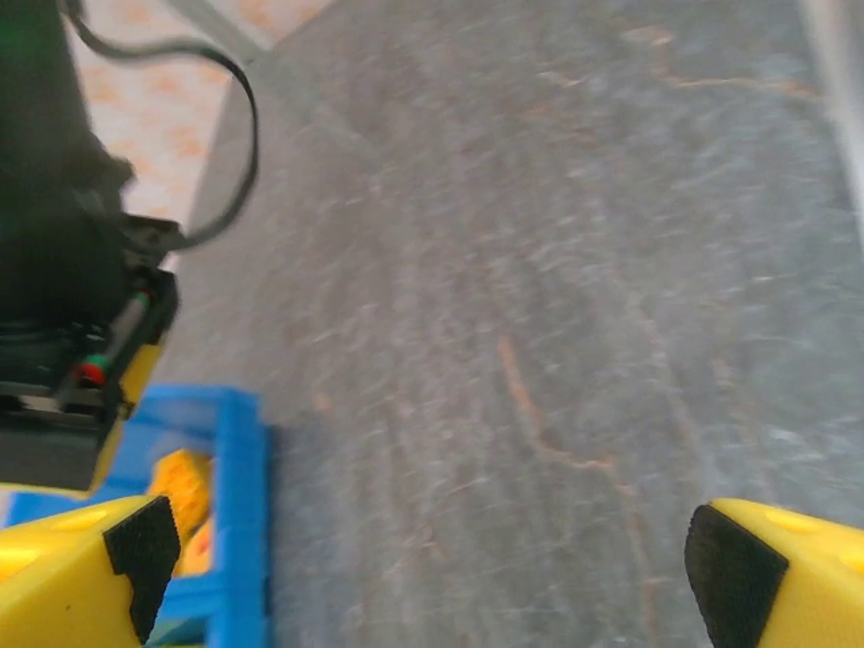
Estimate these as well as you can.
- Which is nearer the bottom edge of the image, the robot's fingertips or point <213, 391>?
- The robot's fingertips.
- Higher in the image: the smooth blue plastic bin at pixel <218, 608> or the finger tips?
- The finger tips.
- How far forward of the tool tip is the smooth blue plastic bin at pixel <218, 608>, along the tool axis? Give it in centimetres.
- 15.3 cm.
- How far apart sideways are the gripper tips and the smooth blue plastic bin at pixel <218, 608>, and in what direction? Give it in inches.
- Left: 5.4 in.
